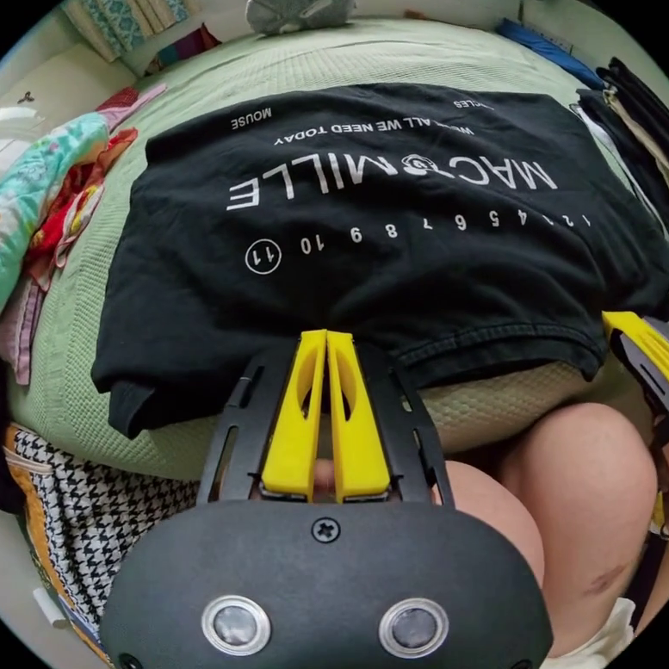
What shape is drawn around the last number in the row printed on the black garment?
A circle
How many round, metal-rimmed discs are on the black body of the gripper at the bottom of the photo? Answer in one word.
Two
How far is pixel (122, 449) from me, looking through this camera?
17.4cm
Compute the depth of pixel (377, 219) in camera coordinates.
16.2cm
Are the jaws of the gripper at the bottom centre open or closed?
The jaws are closed, with their yellow tips together.
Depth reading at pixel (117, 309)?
14.5cm
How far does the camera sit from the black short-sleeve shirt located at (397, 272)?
15.0cm
